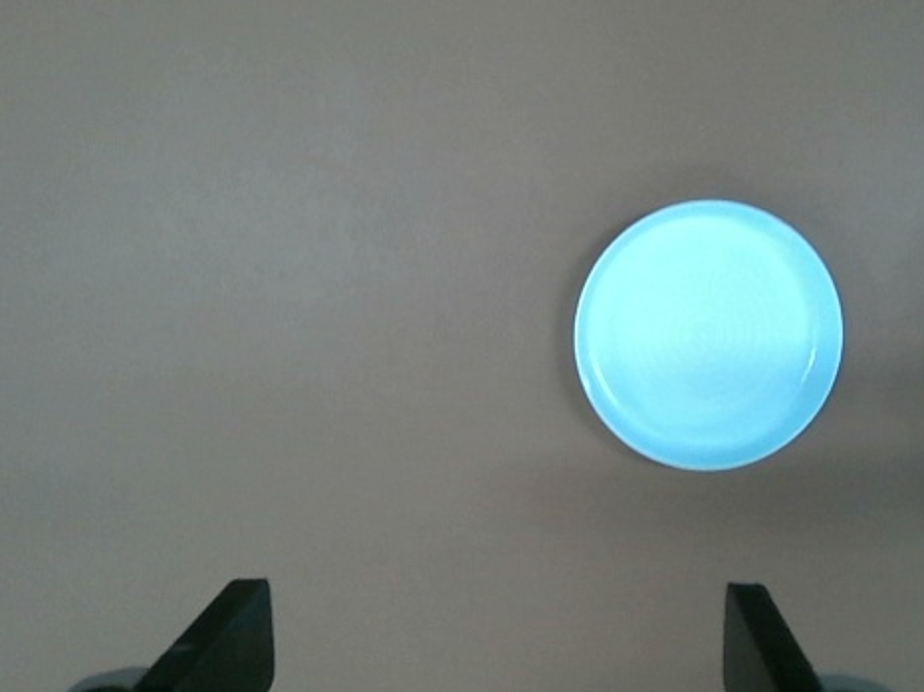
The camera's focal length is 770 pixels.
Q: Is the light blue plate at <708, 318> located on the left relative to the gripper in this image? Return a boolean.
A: False
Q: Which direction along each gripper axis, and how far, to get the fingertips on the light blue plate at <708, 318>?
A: 12.5 cm right, 4.1 cm up, 38.6 cm forward
